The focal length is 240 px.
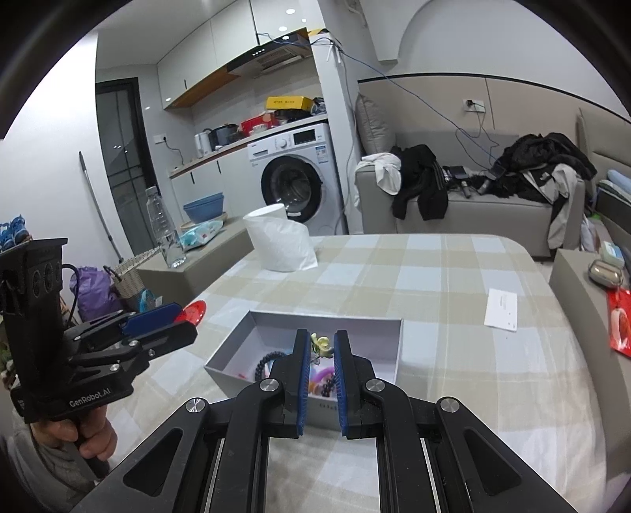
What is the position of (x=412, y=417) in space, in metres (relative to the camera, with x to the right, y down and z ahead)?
(0.027, 0.044, 0.062)

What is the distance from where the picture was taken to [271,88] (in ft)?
5.56

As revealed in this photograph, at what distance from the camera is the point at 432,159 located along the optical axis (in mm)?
1216

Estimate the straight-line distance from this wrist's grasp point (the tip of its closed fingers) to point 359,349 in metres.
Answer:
0.14

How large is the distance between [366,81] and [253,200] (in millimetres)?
1298

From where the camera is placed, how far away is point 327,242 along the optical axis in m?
0.59

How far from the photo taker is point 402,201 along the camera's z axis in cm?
113.3

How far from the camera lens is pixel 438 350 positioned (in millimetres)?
252

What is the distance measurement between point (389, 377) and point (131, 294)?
1.24 metres

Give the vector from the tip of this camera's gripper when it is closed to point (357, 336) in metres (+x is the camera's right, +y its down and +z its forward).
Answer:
(0.035, 0.029, 0.121)

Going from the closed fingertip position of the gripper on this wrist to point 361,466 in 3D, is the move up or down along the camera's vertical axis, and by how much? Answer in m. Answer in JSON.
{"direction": "down", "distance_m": 0.127}

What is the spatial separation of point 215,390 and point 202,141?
2.09 meters

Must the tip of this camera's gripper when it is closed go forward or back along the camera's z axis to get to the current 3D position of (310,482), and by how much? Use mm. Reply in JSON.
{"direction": "forward", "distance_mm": 23}

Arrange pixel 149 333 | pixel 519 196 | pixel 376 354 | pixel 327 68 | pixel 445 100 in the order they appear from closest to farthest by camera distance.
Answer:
pixel 149 333, pixel 376 354, pixel 519 196, pixel 327 68, pixel 445 100

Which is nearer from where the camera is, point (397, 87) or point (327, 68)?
point (327, 68)

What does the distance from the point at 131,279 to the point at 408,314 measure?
3.945 feet

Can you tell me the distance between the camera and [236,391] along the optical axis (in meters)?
0.22

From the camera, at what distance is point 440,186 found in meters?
1.16

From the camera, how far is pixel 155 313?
173 mm

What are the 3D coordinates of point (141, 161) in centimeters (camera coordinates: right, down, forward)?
(-176.5, -109.8, 168.9)

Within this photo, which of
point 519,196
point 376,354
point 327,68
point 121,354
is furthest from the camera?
point 327,68

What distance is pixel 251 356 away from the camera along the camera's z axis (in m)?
0.28

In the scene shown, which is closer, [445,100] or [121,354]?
[121,354]

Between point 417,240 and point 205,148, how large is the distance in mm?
1965

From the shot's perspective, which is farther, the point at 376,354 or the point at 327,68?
the point at 327,68

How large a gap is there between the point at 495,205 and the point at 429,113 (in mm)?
943

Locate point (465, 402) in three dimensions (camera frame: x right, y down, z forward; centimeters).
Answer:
(13.9, 12.5, 18.5)
